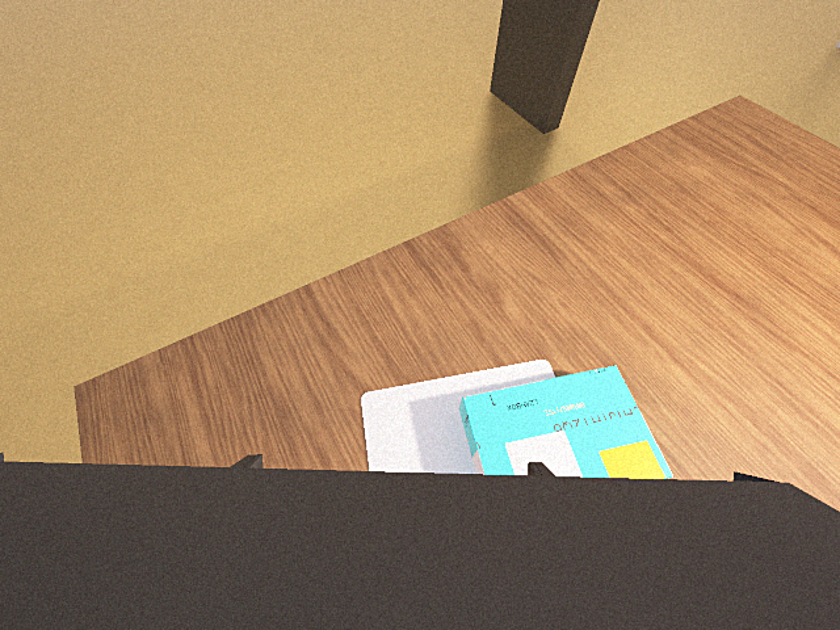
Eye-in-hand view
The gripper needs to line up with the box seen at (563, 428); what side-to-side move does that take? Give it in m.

right 0.130

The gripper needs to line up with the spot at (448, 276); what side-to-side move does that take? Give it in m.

right 0.033

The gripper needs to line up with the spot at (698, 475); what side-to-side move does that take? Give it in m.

right 0.263

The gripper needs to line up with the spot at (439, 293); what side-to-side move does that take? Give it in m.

right 0.021

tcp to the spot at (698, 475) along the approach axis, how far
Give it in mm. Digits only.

241

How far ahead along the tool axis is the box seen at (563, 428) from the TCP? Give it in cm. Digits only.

22.6

